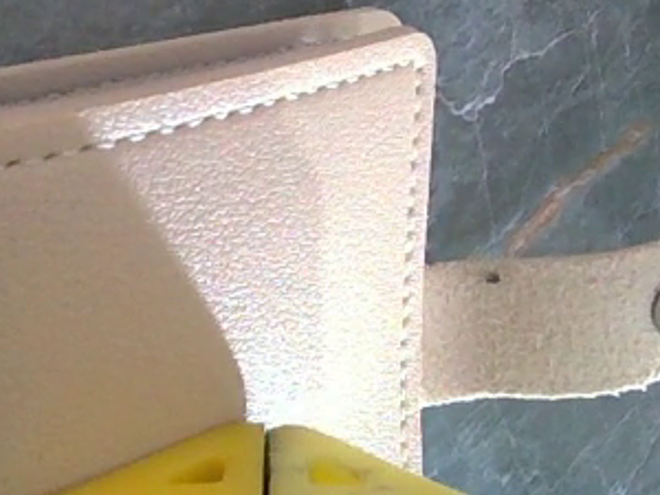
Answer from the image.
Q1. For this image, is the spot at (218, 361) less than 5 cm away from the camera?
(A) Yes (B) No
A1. (B)

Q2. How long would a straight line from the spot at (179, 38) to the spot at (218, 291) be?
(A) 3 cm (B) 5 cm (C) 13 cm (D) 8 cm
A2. (A)

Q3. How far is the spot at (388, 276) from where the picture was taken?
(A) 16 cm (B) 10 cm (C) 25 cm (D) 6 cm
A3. (B)

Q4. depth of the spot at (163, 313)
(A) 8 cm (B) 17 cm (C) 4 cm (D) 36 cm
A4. (A)

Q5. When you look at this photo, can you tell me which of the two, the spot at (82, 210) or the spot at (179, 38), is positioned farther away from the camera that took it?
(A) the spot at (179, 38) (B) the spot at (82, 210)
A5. (A)

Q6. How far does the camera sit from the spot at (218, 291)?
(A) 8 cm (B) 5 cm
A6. (A)

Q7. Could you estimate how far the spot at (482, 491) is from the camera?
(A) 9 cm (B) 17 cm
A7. (B)

